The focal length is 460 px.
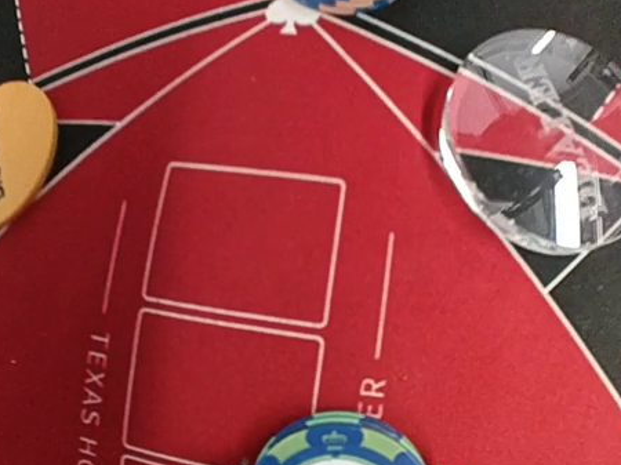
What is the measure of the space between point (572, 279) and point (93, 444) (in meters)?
0.127

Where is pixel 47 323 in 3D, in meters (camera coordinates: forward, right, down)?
(0.109, -0.070, 0.023)

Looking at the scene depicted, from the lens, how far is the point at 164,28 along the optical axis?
126 millimetres

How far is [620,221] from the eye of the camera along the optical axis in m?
0.098

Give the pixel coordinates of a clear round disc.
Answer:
(551, 140)

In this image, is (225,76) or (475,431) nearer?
(475,431)

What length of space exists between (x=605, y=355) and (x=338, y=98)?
0.308ft

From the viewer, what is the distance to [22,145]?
0.387ft

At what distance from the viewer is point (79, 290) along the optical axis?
0.110 meters

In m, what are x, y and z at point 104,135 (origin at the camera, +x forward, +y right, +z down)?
(0.119, -0.057, -0.027)

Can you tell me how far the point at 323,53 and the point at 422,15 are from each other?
31 millimetres

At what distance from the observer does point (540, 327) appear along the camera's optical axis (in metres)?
0.099

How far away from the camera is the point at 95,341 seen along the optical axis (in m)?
0.107

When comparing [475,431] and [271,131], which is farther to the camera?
[271,131]

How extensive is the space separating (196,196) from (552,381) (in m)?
0.097

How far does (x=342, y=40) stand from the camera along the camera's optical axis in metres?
0.120

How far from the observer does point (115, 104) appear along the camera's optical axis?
0.122 metres
